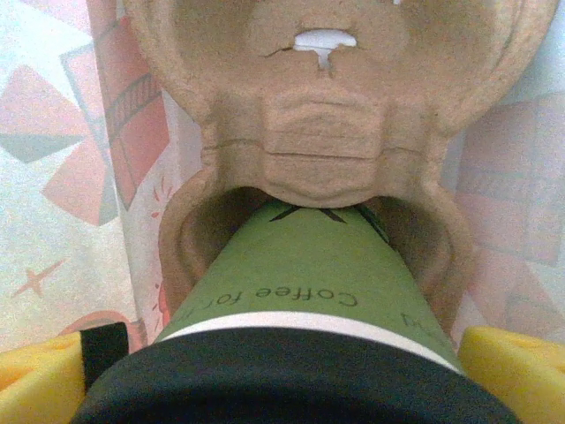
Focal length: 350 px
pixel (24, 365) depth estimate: 2.8 in
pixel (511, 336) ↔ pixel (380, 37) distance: 4.1 in
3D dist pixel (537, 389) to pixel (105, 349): 3.7 in
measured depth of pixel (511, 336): 3.2 in
